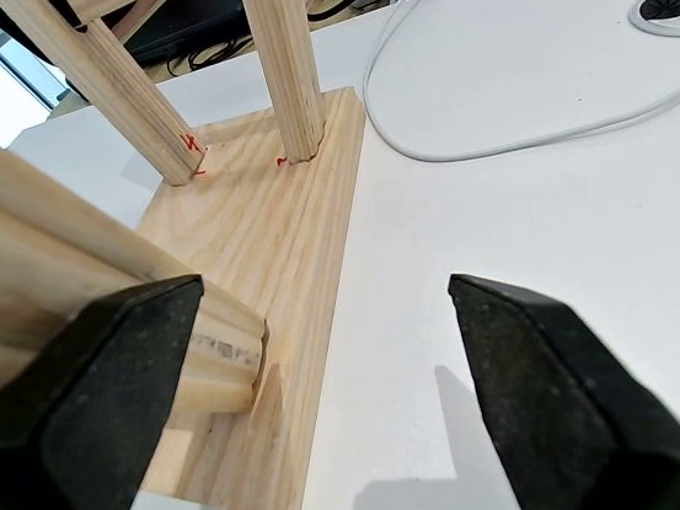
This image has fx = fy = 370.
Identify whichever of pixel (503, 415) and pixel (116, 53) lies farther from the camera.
pixel (116, 53)

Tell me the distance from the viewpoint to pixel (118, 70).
around 212 millimeters

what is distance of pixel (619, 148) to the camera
around 184 millimeters

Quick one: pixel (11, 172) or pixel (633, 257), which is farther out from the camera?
pixel (633, 257)

